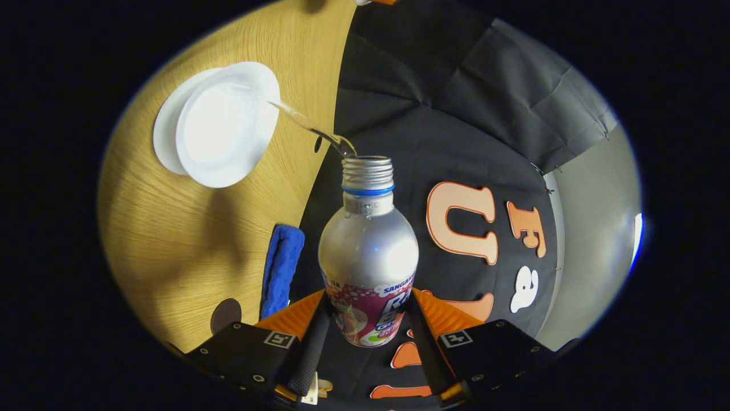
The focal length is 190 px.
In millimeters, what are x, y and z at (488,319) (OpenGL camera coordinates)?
(452, -458, -447)

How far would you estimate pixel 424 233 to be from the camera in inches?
22.83

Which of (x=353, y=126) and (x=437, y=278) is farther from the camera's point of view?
(x=353, y=126)

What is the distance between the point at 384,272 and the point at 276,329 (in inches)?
2.99

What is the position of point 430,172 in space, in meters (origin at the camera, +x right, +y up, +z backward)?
(0.252, 0.168, -0.683)

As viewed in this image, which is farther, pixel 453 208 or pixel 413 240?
pixel 453 208

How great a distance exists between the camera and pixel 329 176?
668mm

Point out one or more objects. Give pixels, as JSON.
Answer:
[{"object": "open teacup", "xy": [224, 125]}, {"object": "water bottle", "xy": [367, 257]}, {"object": "blue cloth", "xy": [281, 268]}, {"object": "table", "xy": [171, 245]}, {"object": "dark coaster", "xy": [226, 314]}]

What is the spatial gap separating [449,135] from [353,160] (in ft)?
2.778

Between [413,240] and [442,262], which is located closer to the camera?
[413,240]

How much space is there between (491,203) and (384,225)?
2.532 feet

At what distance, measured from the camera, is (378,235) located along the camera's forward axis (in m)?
0.091

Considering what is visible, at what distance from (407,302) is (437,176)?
2.141 ft

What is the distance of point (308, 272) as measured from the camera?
0.512 m

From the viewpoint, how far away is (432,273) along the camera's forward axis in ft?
1.679

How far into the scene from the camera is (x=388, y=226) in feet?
0.308

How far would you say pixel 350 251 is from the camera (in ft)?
0.296

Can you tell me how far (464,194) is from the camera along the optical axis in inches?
25.74
